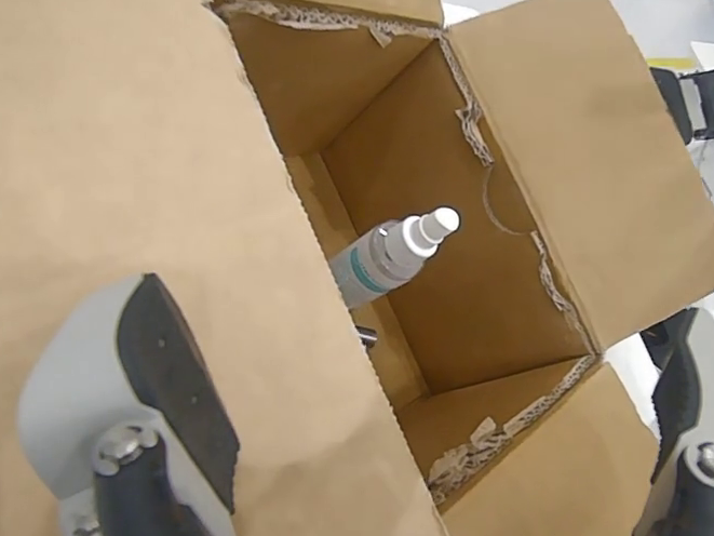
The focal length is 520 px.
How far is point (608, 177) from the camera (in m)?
0.34
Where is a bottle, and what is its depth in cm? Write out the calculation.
Pixel: (390, 251)
Edge pixels: (381, 223), (413, 278)
Apparent span = √((413 - 381)² + (278 - 223)²) = 64 px
Actual span ≈ 3.7 cm
Distance from the camera = focal length · actual span / apparent span = 520 · 3.7 / 64 = 30.1 cm
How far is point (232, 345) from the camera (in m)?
0.15
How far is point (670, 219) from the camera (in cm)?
34.9
